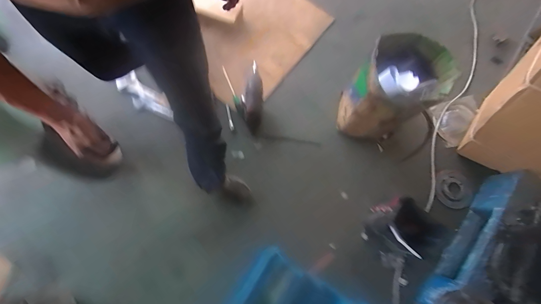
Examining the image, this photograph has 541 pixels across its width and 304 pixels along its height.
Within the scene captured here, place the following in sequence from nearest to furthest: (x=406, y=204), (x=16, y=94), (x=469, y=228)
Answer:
(x=16, y=94)
(x=406, y=204)
(x=469, y=228)

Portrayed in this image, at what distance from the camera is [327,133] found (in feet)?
3.744

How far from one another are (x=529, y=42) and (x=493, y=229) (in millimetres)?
1029

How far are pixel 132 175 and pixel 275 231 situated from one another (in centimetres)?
66.2

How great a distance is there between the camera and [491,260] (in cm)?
81.9

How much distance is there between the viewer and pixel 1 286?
91.6cm

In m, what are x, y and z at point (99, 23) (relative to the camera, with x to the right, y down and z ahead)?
(-0.355, -0.269, 0.502)

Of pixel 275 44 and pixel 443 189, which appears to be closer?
pixel 443 189

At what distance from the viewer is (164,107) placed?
3.776 ft

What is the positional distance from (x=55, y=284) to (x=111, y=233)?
0.838 feet

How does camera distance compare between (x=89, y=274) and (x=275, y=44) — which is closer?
(x=89, y=274)

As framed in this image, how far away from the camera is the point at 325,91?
1.185 meters

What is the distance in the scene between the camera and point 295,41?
49.66 inches

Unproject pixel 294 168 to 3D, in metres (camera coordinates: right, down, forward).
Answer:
(0.112, 0.078, 1.129)

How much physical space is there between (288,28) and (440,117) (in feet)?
2.883

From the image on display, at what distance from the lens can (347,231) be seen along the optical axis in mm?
1047

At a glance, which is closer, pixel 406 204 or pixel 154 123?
pixel 406 204

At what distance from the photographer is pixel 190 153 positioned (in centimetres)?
89.6

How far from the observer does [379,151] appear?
1.089 metres

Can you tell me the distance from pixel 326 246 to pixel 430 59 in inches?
32.86

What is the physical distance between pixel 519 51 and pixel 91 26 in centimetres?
190.5

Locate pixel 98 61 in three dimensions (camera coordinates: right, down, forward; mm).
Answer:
(-469, -249, 659)

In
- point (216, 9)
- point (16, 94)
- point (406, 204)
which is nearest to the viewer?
point (16, 94)
